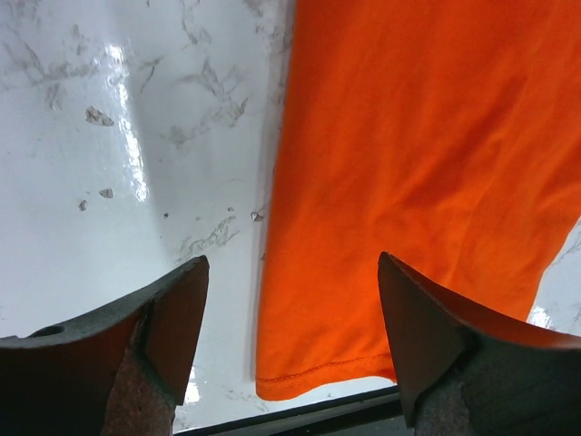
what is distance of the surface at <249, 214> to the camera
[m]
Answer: 0.182 m
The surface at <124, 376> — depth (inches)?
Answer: 3.0 in
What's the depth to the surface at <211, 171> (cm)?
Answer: 16.7 cm
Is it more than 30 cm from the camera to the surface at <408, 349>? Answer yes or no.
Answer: no
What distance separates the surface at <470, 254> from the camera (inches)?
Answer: 8.9 in
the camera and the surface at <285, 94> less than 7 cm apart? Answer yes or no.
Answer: no
